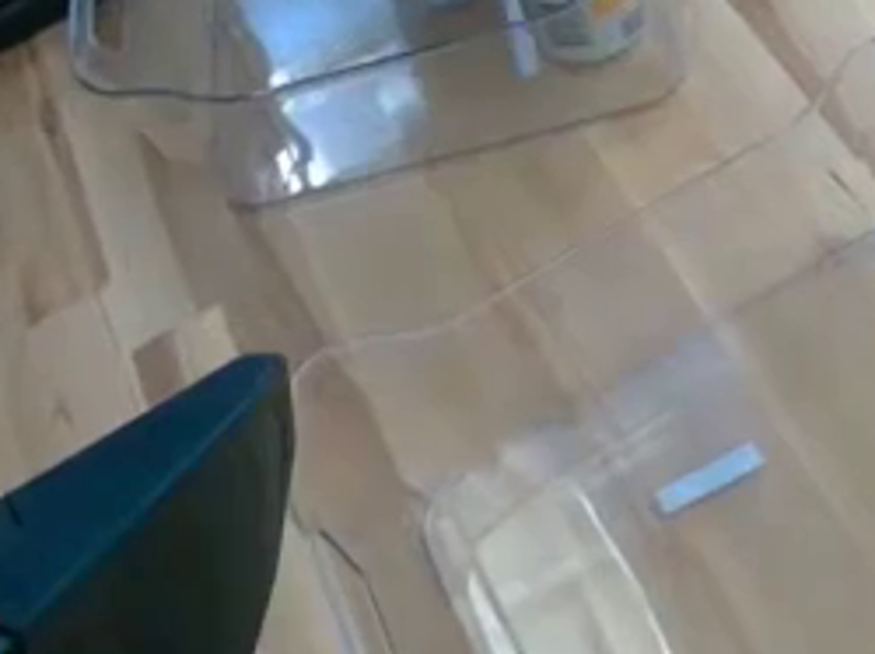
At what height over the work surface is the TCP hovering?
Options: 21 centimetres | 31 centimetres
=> 31 centimetres
